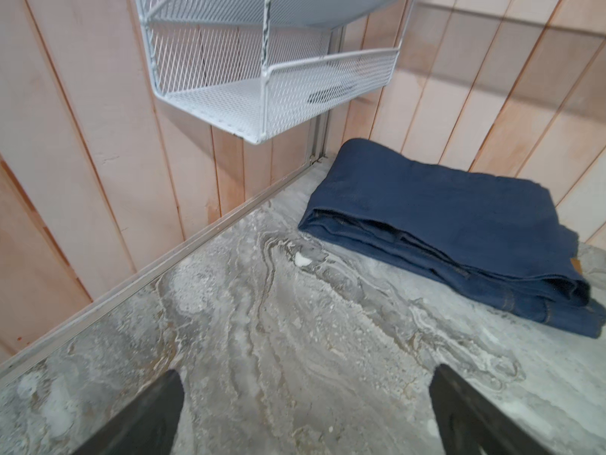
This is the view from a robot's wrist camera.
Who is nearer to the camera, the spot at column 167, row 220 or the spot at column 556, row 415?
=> the spot at column 556, row 415
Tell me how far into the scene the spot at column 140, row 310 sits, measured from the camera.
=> 23 centimetres
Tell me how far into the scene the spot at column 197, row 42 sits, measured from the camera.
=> 24 centimetres
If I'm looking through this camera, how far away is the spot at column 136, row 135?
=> 25 centimetres
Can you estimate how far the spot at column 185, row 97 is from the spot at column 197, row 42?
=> 5 centimetres
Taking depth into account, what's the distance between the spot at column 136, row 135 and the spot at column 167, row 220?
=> 10 centimetres
